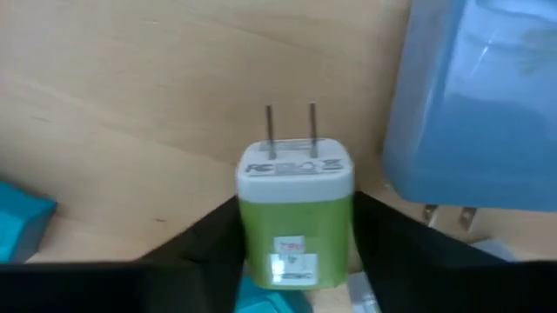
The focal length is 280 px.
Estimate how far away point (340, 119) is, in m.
0.096
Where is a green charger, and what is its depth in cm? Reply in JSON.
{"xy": [296, 216], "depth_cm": 8.1}
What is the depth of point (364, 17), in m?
0.084
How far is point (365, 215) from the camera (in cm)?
9.0
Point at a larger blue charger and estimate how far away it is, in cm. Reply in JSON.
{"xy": [479, 103], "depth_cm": 6.6}
